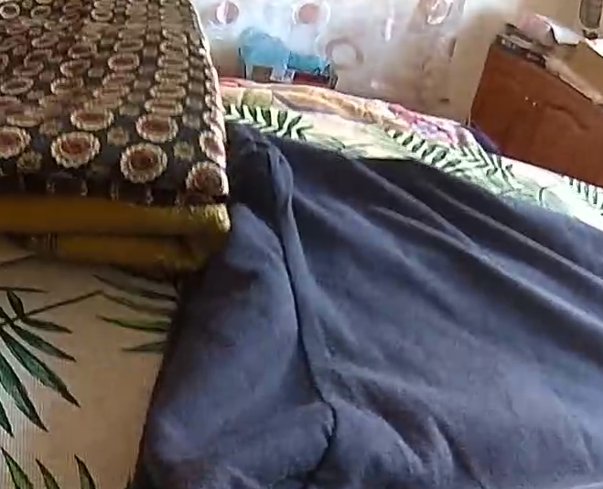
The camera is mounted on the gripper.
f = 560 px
pixel of the folded patterned cloth: column 37, row 123
shirt in view: Yes.
range to point column 263, row 441: 14 cm.
